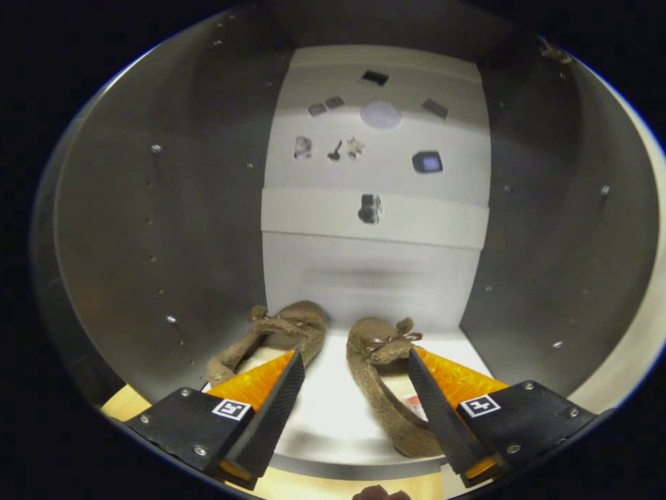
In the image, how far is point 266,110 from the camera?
26.2 centimetres

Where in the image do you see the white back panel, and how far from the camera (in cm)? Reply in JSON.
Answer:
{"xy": [375, 180], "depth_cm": 28.8}

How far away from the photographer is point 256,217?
0.998 ft

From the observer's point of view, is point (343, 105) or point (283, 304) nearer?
point (343, 105)

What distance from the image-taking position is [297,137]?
29.1 cm

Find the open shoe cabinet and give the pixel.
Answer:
[112, 243]

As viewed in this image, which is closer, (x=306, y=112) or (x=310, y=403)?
(x=310, y=403)

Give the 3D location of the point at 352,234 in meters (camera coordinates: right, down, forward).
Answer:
(0.026, -0.024, 0.305)

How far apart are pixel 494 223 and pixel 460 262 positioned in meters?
0.082

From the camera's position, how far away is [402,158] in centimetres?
27.7

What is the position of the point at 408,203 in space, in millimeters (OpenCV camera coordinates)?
(100, -73, 285)

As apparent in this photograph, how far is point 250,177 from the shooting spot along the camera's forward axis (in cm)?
27.3

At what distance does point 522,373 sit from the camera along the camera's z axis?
0.440 feet

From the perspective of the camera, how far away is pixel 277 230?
1.046ft

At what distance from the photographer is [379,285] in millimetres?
316

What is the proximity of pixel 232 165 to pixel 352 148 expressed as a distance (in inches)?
6.28

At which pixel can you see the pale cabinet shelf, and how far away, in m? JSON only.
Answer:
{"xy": [327, 409], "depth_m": 0.168}

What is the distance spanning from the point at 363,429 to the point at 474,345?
21.6 cm

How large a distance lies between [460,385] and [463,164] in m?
0.308
